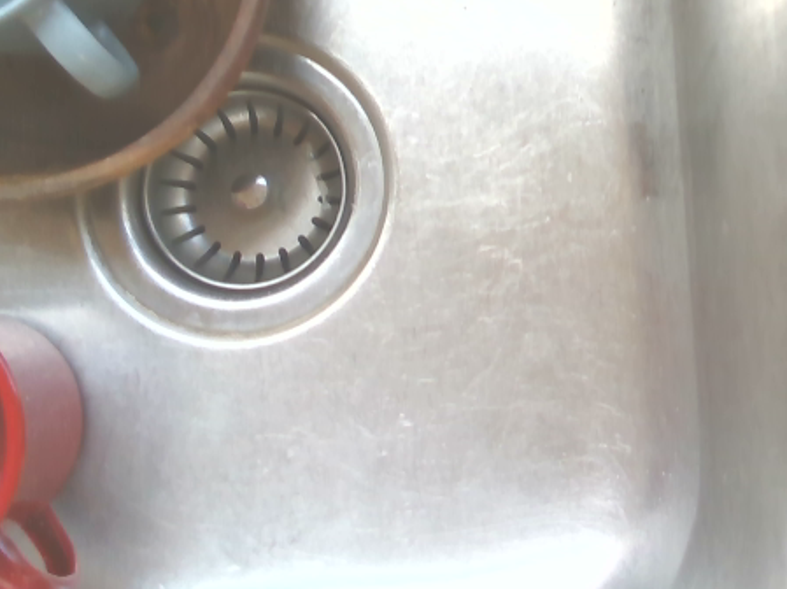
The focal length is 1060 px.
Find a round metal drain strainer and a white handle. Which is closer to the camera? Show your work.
Round metal drain strainer: pixel (242, 204), depth ~ 41.1 cm
White handle: pixel (90, 53), depth ~ 33.5 cm
Depths: 33.5 < 41.1
Answer: white handle
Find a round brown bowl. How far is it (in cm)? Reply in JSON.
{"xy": [23, 134], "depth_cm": 38.8}
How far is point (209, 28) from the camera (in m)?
0.39
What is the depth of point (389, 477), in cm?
39.3
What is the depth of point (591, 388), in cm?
39.8
